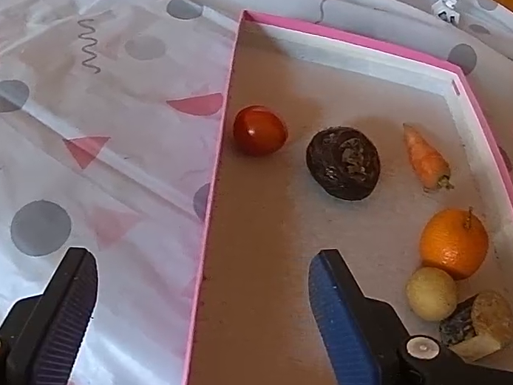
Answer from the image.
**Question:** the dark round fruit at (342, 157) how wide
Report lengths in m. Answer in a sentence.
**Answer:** The span of the dark round fruit at (342, 157) from edge to edge is 0.044 m.

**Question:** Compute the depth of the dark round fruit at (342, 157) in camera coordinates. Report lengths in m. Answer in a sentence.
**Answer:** In camera coordinates, the dark round fruit at (342, 157) has a depth of 0.241 m.

